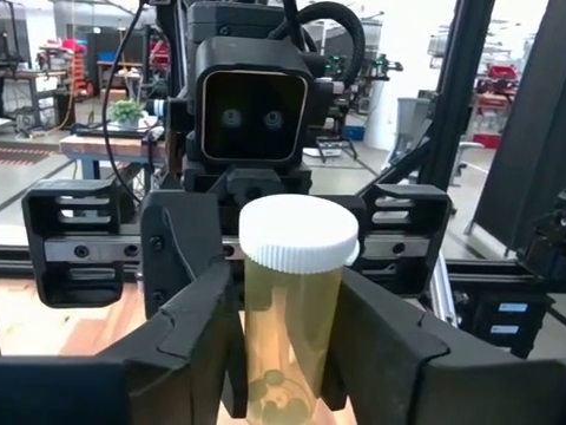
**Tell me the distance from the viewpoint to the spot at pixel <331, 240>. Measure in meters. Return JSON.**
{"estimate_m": 0.082}

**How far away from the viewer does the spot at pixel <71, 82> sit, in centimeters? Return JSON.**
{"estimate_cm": 478.3}

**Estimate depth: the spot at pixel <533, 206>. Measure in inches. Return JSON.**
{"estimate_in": 112.2}

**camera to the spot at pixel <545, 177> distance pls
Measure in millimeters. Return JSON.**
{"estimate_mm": 2778}

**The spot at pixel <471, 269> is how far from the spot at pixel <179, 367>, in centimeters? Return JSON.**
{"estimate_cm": 69.3}

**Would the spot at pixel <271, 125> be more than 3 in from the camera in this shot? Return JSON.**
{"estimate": true}

